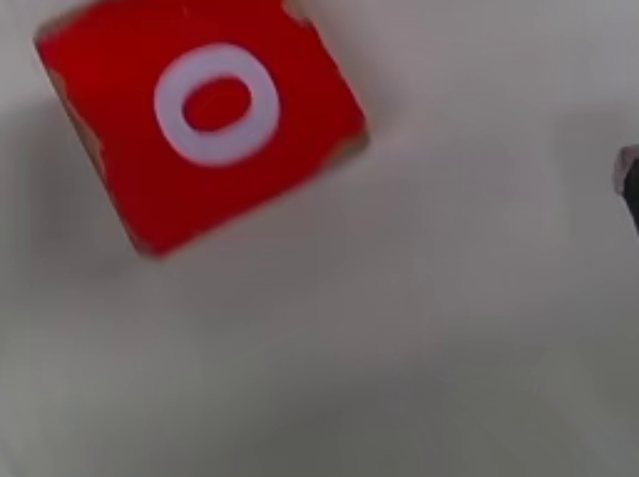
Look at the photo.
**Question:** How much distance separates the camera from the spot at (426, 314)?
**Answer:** 12.4 cm or so.

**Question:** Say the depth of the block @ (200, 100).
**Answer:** That's 12.0 cm.

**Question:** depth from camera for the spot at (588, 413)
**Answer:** Its depth is about 12.1 cm.

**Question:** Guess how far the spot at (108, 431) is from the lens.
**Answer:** Estimated at 11.7 cm.

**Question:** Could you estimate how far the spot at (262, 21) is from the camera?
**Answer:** Roughly 12.3 cm.

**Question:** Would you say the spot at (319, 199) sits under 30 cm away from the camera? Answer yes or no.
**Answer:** yes

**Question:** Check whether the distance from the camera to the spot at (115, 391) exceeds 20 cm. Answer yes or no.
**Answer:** no

